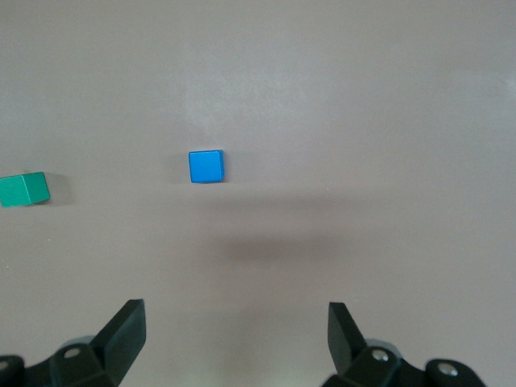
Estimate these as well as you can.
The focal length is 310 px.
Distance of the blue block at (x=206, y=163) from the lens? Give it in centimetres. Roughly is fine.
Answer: Around 50 cm.
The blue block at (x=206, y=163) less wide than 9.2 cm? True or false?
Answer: True.
